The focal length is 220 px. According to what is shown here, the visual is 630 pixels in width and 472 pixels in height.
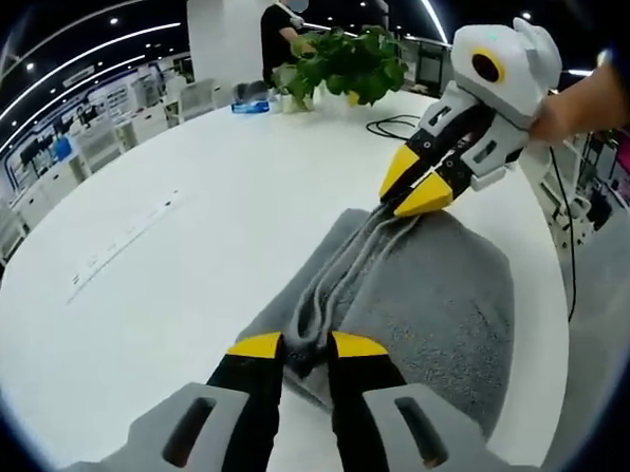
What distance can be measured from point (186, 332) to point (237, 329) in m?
0.05

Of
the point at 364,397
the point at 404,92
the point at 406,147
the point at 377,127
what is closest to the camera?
the point at 364,397

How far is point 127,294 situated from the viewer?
0.586 feet

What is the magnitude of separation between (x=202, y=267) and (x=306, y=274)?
0.378ft

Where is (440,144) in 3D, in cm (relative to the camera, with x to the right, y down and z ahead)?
(10.5, -7.7, 15.6)

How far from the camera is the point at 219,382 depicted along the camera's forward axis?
0.06 m

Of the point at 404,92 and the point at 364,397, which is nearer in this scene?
the point at 364,397

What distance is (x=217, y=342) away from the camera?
15.4 cm

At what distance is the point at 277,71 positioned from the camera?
534 mm

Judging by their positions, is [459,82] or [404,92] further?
[404,92]

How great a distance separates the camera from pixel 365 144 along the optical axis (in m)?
0.44

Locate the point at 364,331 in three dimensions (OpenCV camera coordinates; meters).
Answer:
(0.029, 0.057, 0.124)

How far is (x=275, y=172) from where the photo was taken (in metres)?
0.35

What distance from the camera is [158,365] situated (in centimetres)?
13.1

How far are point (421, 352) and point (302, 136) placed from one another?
47.0 centimetres

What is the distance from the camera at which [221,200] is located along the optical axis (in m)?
0.30

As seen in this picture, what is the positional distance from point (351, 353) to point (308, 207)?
0.21 metres

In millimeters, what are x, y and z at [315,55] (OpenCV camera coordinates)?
(1, -474, 450)

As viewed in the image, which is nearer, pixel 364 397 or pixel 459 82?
pixel 364 397

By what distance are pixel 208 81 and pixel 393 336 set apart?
108.52 inches

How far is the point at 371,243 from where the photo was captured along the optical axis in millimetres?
170

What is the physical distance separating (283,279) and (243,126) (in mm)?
539

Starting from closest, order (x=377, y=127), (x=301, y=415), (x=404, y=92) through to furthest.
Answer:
(x=301, y=415), (x=377, y=127), (x=404, y=92)
